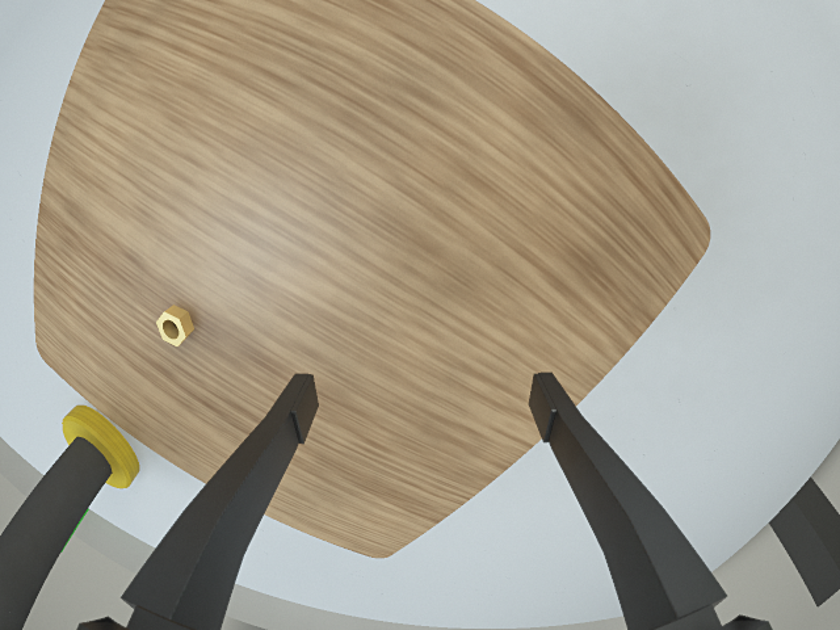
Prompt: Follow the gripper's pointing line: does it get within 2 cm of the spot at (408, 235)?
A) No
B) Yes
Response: A

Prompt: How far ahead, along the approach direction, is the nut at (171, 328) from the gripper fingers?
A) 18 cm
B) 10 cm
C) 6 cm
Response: C

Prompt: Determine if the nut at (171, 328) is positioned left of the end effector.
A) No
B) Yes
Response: B

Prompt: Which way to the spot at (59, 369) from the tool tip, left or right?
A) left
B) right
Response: A

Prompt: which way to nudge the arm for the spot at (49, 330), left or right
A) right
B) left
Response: B

